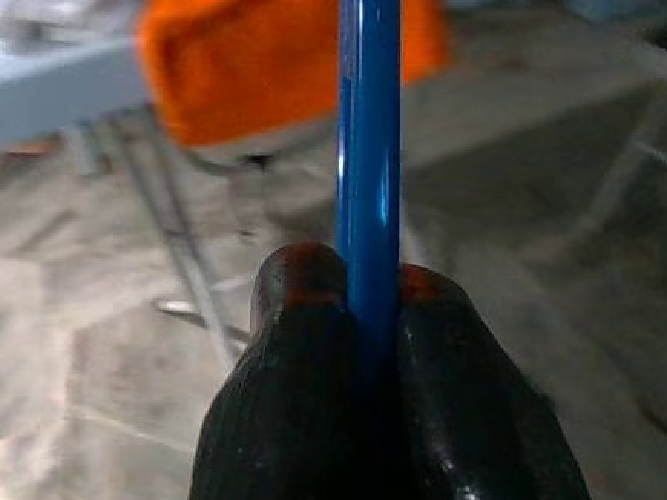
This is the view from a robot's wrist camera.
> Please determine how far apart the spot at pixel (85, 105) and the spot at pixel (66, 457) are. [centimetres] Digits only.
86.3
> How far off is the spot at pixel (301, 316) from whoever took this picture? [centimetres] Digits only.
7.2
> How far is the spot at pixel (301, 94) away from the spot at pixel (391, 158)? [centimetres] Digits only.
31.5
> I need to know: is the spot at pixel (215, 42) nearer the camera than the spot at pixel (391, 158) is?
no
> How far is the spot at pixel (134, 399) to the spot at pixel (215, 42)? [centimetres] Digits only.
91.0
